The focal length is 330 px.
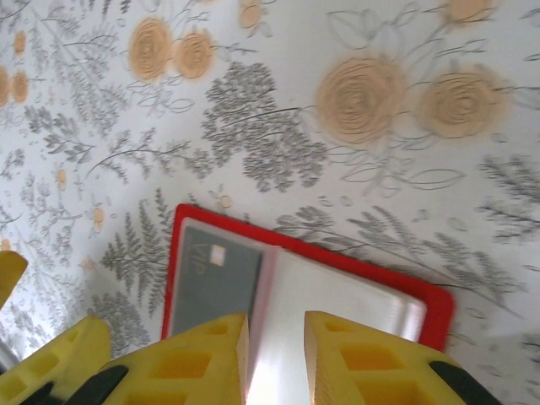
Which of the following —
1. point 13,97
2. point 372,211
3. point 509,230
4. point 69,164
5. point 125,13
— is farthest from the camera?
point 13,97

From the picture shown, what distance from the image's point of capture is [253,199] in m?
0.18

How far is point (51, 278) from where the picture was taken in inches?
11.77

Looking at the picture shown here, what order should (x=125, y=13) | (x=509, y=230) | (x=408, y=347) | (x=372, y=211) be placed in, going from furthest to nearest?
(x=125, y=13), (x=372, y=211), (x=509, y=230), (x=408, y=347)

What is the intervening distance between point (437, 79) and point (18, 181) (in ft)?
1.20

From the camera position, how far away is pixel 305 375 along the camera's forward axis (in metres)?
0.17

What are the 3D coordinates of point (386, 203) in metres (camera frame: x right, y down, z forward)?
(0.052, 0.001, 0.148)

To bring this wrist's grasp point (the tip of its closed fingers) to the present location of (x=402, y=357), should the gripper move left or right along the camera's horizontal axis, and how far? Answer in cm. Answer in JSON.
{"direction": "right", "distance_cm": 2.5}

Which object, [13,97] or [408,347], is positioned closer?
[408,347]

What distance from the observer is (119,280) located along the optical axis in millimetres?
249

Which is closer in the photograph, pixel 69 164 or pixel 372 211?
pixel 372 211

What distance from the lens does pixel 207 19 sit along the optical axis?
19.1 cm

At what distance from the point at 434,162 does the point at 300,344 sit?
11.2cm

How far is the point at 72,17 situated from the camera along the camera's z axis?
0.26m

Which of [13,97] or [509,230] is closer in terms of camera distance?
[509,230]

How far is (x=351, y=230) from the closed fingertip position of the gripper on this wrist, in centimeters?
7.7

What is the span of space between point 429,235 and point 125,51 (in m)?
0.23

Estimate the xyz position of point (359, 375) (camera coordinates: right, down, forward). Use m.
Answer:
(0.016, 0.032, 0.060)

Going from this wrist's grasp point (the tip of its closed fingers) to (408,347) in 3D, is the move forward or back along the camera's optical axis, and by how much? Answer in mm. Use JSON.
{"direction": "back", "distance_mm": 24}

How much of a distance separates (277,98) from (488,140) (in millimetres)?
98

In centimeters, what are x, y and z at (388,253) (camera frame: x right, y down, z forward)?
(5.3, 2.3, 14.9)

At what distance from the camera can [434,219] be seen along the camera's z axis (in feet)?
0.46

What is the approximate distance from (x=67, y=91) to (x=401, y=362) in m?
0.31

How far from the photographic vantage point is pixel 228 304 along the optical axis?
0.611 feet

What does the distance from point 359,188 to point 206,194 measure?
9.3 centimetres

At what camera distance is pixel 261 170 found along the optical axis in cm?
18.0

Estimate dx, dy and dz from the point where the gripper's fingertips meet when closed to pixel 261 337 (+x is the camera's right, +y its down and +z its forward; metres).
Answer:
(-0.007, 0.042, 0.094)
